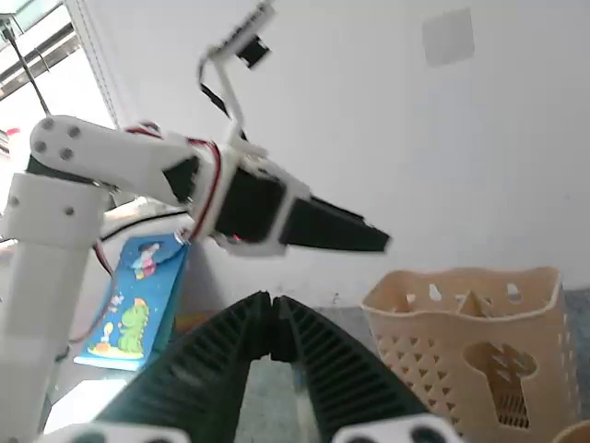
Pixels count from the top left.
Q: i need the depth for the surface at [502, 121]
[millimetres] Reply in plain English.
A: The depth is 521 mm.
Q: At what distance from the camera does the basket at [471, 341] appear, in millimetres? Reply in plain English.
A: About 301 mm from the camera.
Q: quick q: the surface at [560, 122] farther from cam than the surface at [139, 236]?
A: no
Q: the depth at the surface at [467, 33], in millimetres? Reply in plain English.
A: 503 mm, roughly.
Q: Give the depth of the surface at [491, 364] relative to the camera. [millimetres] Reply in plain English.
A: Around 378 mm.
